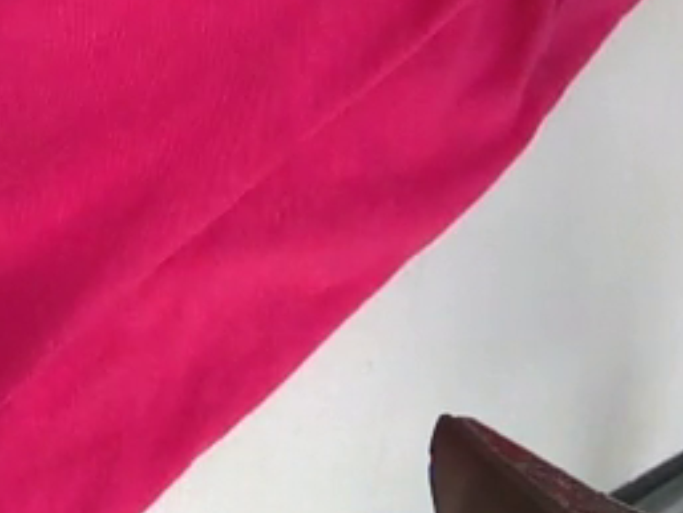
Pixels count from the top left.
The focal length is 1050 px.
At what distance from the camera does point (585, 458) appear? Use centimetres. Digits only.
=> 52.7
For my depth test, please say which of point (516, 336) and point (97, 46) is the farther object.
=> point (516, 336)
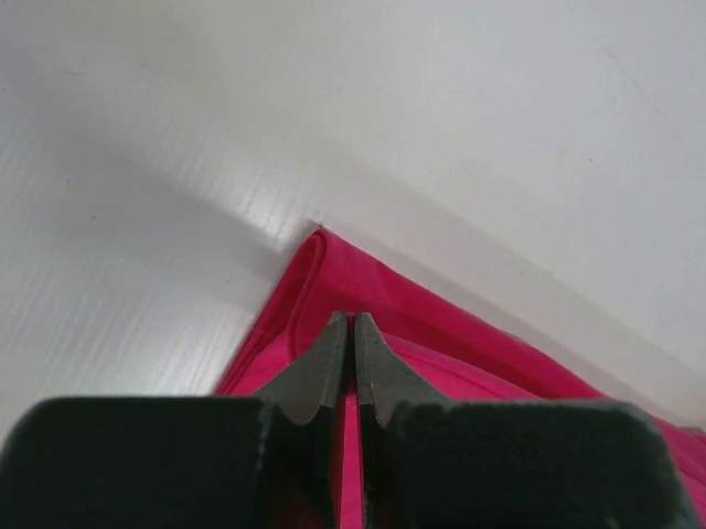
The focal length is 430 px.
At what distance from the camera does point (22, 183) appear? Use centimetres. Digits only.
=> 16.2
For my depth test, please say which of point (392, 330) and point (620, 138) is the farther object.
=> point (620, 138)
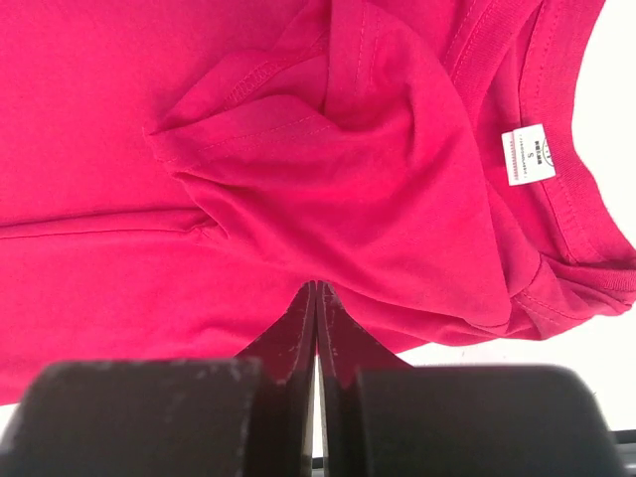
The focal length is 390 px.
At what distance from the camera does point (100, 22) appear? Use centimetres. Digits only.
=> 18.5
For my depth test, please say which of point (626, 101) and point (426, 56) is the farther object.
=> point (626, 101)
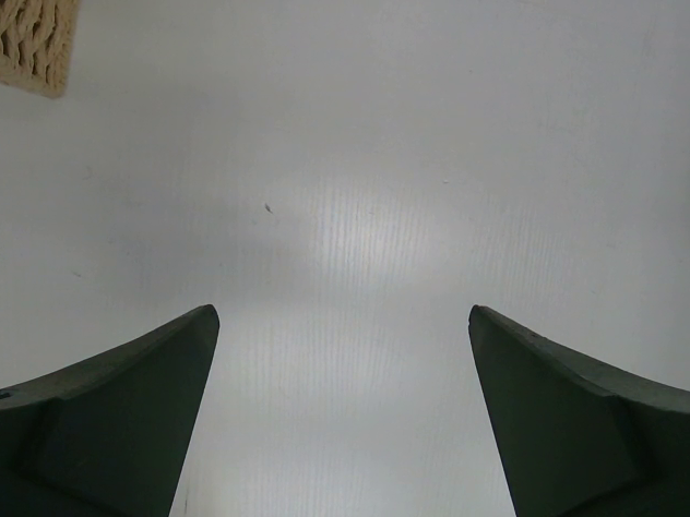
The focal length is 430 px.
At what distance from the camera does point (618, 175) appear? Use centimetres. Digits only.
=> 36.3
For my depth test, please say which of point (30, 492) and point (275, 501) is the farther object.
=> point (275, 501)
